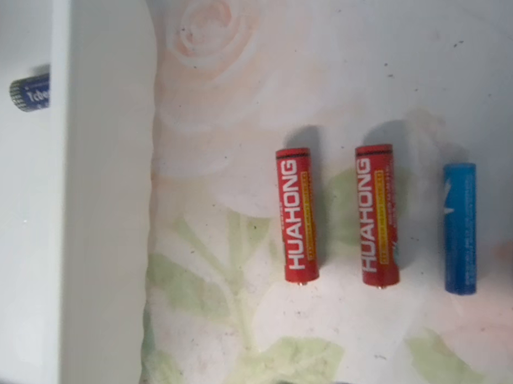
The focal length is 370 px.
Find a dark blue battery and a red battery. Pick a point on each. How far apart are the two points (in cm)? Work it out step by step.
Dark blue battery: at (460, 173), depth: about 12.6 cm
Red battery: at (376, 187), depth: about 13.0 cm
Gap across the image: about 2.8 cm
Depth gap = 13.0 - 12.6 = 0.4 cm
Total distance = sqrt(gap across the image^2 + depth gap^2) = sqrt(2.8^2 + 0.4^2) = 2.8 cm
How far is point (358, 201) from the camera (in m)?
0.135
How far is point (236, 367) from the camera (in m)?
0.162
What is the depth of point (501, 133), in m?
0.131
